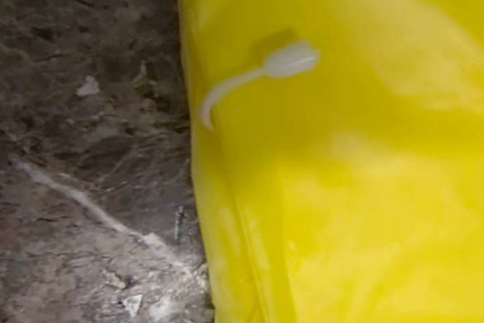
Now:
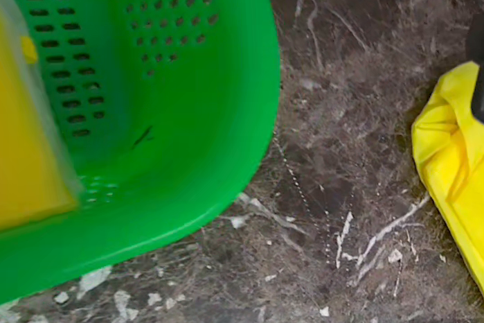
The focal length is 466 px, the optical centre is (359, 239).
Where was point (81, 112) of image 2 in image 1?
out of view
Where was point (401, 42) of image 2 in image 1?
out of view
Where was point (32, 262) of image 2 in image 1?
out of view
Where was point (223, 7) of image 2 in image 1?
out of view
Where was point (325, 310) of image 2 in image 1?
out of view
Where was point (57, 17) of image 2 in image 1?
out of view
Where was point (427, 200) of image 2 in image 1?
out of view
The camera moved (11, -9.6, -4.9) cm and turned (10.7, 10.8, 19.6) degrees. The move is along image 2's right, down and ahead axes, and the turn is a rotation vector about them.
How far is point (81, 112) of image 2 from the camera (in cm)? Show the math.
In image 1: out of view, so can't triangulate
Depth ≈ 22.8 cm
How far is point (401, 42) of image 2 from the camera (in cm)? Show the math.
In image 1: out of view, so can't triangulate
Depth ≈ 35.8 cm
